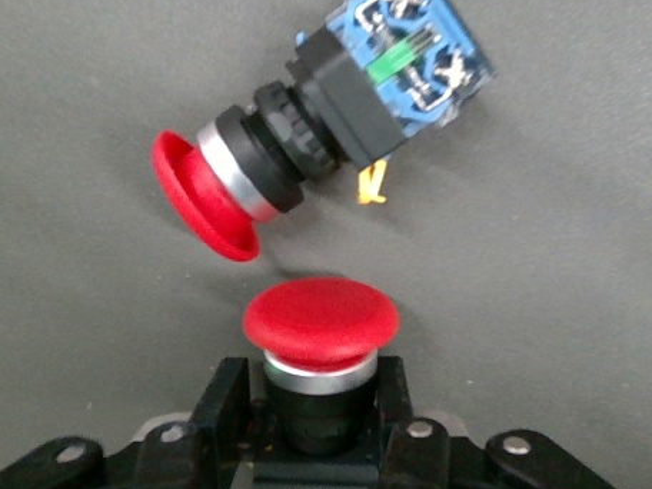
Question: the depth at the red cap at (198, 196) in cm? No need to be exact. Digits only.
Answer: 13

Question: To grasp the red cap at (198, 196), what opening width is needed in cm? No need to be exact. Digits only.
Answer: 1

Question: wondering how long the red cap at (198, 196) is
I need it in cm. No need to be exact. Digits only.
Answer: 4

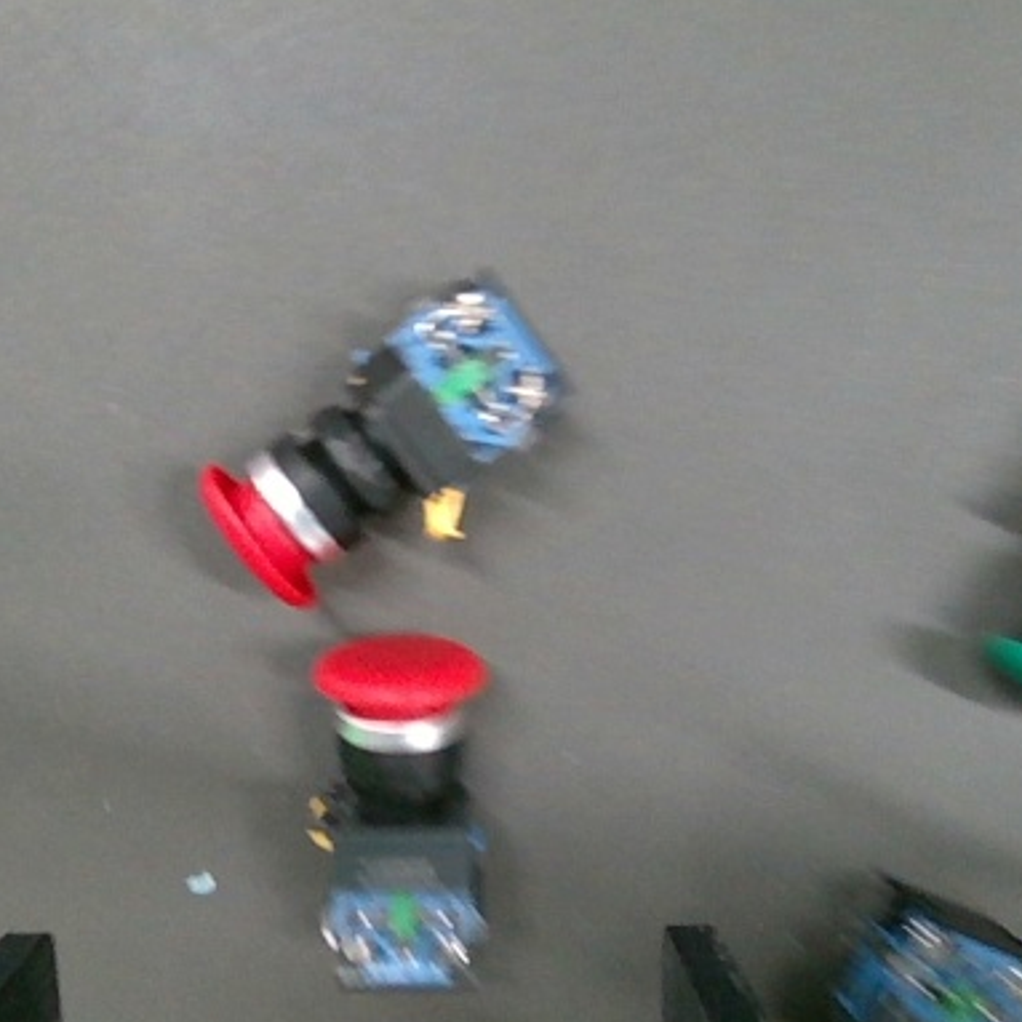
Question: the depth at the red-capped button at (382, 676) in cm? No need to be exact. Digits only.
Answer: 22

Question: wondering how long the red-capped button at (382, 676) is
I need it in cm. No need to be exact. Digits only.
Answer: 4

